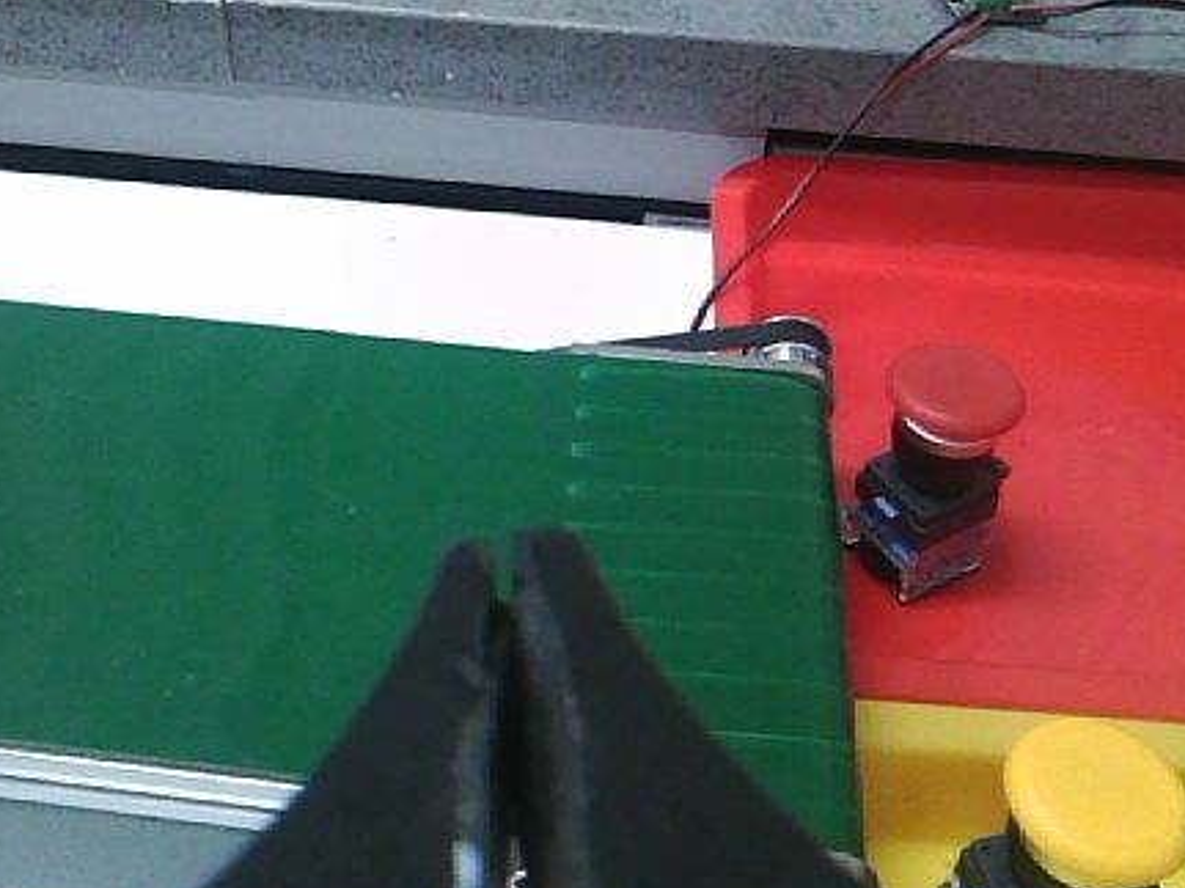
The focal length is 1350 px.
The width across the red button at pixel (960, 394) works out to 3.7 centimeters.
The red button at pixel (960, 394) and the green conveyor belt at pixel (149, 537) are 22.6 centimeters apart.
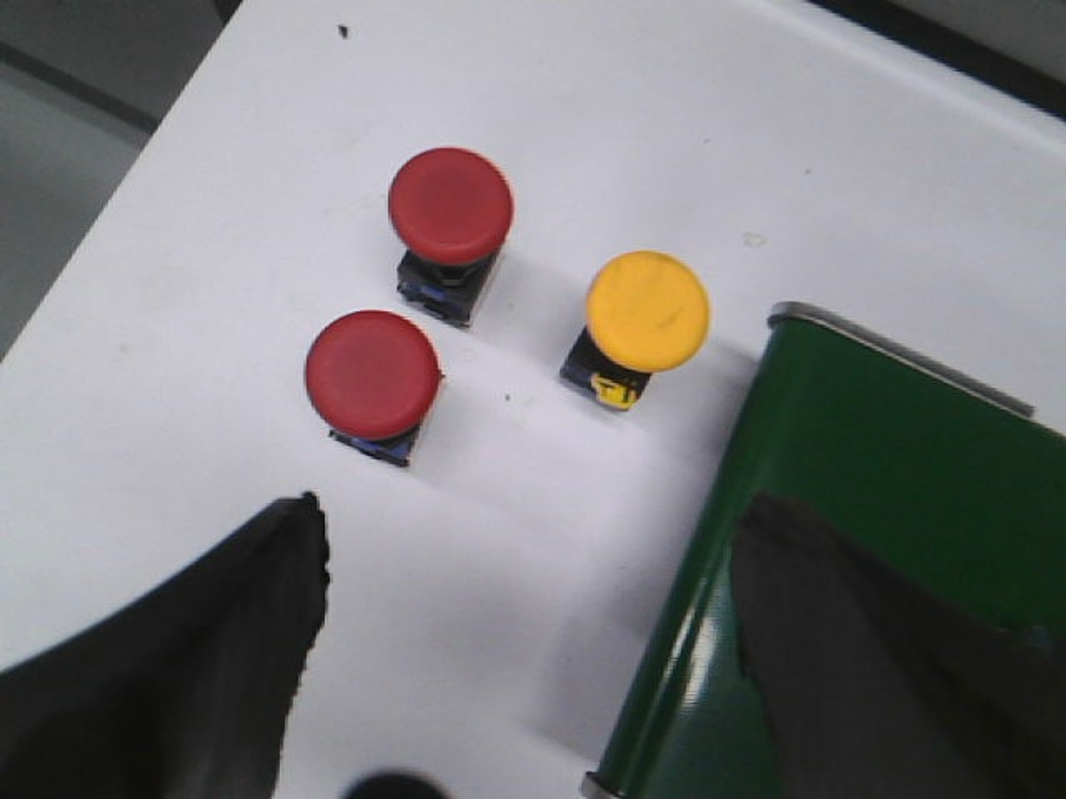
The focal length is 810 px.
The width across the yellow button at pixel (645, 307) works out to 3.8 centimeters.
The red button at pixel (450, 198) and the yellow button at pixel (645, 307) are 6.8 centimeters apart.
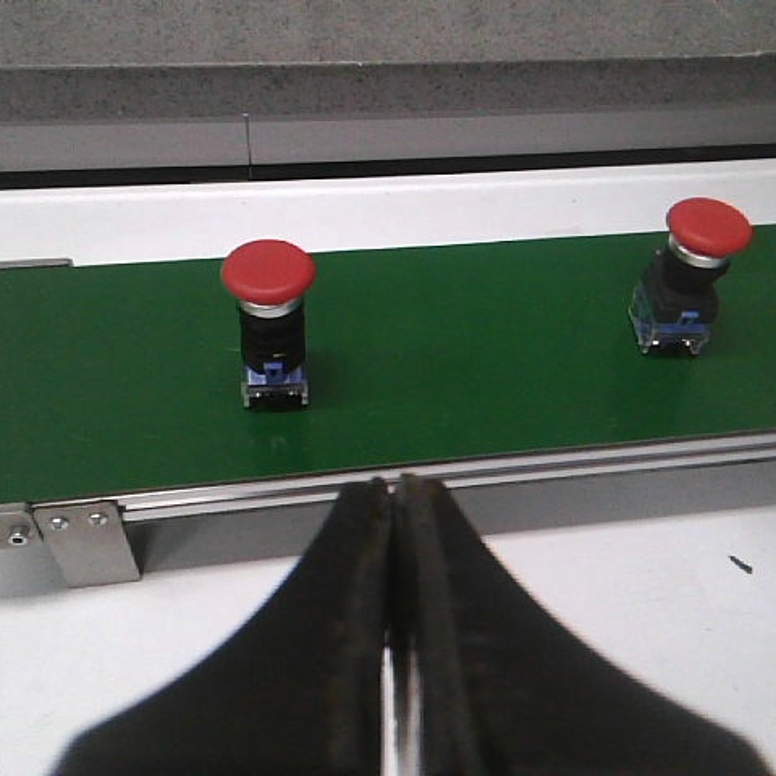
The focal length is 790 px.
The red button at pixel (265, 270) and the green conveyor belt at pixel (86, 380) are 12.1 centimeters apart.
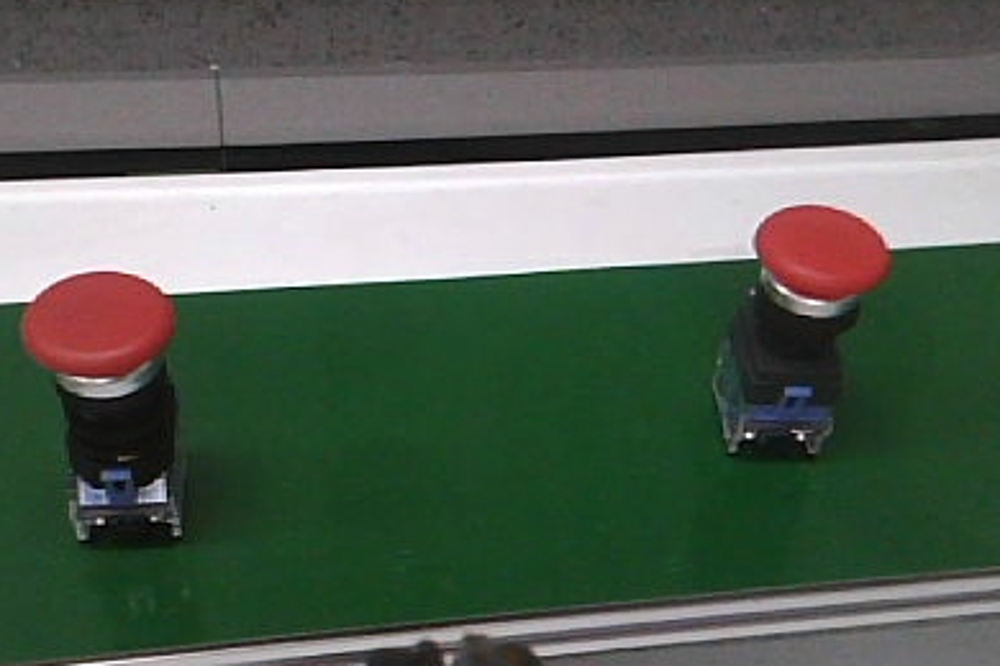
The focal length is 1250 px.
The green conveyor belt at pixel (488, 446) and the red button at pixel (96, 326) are 13.6 centimeters apart.
